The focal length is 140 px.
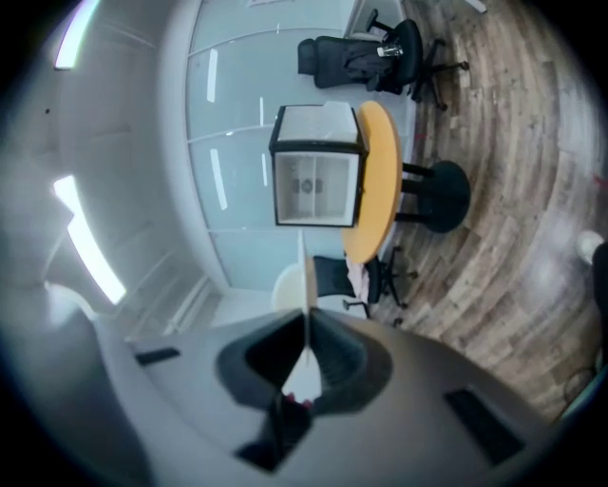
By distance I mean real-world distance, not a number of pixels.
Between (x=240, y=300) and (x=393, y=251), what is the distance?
228.9 centimetres

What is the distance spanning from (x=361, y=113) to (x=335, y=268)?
1.435 metres

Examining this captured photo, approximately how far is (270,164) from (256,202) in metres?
0.405

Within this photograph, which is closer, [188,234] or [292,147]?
[292,147]

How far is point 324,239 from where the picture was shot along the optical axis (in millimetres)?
1587

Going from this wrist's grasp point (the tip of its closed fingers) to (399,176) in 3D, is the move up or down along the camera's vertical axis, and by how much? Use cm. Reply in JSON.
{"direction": "up", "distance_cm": 25.5}

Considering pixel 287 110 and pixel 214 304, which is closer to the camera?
pixel 287 110

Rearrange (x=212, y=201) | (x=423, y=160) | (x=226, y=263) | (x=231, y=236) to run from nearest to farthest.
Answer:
(x=423, y=160) < (x=212, y=201) < (x=231, y=236) < (x=226, y=263)

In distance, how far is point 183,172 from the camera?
4.069ft

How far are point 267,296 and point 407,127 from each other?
276.7 cm

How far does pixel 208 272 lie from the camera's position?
200.5 centimetres

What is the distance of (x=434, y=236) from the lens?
901 millimetres

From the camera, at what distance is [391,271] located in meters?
1.382

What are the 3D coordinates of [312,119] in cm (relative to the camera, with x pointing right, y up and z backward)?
(3.0, 61.5, -60.0)

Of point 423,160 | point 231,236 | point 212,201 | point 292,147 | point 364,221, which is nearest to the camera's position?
point 292,147

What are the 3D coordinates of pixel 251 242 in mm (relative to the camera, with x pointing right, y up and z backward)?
(-660, -20, -1654)

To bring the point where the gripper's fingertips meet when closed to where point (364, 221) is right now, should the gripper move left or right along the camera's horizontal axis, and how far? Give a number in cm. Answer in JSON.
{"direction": "right", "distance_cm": 29.3}

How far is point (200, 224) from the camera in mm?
1563

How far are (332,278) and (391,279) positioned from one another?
0.651 m

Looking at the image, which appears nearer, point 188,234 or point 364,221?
point 364,221

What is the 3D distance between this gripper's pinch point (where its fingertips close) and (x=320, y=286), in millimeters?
1558

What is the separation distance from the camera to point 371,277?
4.001ft

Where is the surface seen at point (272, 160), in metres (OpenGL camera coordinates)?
(-0.166, 0.390, -0.633)

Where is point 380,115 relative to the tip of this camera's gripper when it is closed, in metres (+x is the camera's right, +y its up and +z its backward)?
(0.299, 0.544, -0.312)

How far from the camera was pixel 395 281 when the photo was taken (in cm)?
141.4

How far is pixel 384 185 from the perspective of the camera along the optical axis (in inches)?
18.29

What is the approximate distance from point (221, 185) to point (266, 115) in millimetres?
808
